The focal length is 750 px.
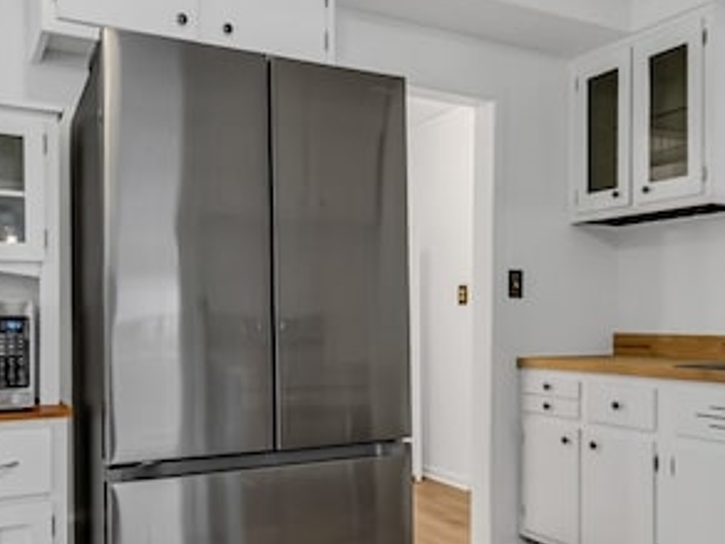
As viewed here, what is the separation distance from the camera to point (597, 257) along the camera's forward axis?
395cm

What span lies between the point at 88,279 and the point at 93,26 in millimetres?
815

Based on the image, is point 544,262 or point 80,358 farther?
point 544,262

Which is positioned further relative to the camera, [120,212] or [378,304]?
[378,304]

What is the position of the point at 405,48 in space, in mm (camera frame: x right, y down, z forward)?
(184, -986, 3429)

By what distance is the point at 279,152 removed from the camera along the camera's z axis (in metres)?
2.13

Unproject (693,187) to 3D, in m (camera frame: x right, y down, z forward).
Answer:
(1.38, -0.35, 3.27)

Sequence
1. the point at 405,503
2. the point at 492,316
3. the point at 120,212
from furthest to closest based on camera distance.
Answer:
the point at 492,316, the point at 405,503, the point at 120,212

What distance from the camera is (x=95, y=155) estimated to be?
80.3 inches

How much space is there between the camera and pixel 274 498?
80.2 inches

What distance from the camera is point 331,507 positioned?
2123mm

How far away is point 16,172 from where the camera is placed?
223cm

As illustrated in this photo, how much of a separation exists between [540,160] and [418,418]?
7.19 feet

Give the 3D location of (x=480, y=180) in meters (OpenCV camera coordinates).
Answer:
(0.56, -0.44, 3.73)

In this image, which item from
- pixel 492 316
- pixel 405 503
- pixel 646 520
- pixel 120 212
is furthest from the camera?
pixel 492 316

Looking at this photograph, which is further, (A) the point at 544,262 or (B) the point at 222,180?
(A) the point at 544,262

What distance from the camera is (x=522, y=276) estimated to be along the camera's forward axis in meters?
3.70

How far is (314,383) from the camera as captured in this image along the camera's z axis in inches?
83.7

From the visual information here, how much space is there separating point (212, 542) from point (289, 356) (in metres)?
0.54

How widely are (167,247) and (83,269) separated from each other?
1.58 ft

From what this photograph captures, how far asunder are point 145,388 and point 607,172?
260cm

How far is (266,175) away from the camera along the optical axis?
2109 millimetres

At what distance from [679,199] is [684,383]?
86 centimetres
